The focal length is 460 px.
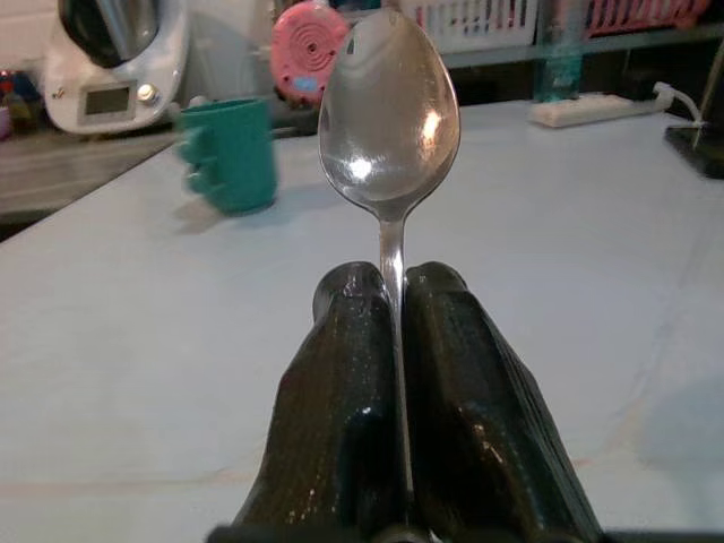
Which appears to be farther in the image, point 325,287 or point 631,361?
point 631,361

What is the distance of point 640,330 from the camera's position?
225mm

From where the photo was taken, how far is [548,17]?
71.0 cm

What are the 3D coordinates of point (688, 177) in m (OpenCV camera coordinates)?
(0.288, -0.077, 0.399)

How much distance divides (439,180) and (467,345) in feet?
0.21

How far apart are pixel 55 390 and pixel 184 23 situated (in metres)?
0.86

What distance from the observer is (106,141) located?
2.808 feet

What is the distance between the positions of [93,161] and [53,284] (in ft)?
1.50

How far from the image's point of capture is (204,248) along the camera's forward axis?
0.37 metres

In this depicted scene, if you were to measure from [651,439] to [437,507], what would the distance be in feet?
0.48

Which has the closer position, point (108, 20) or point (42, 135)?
point (108, 20)

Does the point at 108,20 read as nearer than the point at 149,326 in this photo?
No

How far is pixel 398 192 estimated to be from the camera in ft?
0.39

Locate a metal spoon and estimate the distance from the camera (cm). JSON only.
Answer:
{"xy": [390, 113], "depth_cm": 12.0}

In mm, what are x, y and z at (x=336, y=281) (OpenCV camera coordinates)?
(-5, 3, 92)

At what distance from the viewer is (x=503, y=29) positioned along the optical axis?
0.74 metres

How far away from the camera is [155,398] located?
217 mm

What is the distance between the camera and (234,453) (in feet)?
0.60
